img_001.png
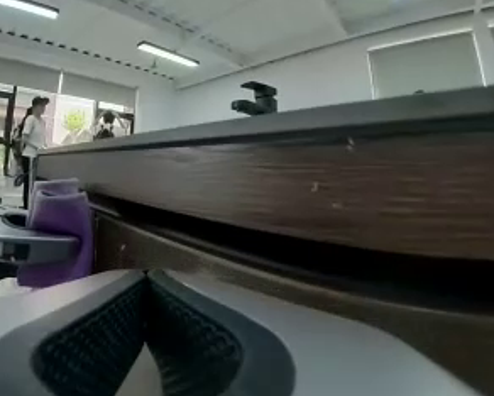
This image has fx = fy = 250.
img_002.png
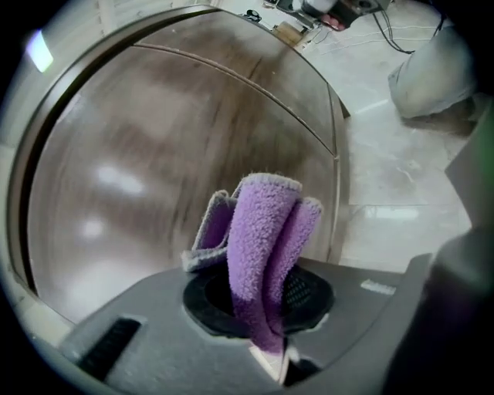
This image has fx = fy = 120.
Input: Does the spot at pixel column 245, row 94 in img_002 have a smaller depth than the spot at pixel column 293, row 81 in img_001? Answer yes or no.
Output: Yes
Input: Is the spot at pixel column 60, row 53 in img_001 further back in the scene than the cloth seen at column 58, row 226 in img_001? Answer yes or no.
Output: Yes
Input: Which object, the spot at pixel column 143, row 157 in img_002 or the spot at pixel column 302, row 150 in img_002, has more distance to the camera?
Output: spot at pixel column 302, row 150 in img_002
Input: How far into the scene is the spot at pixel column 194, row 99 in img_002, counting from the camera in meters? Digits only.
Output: 0.09
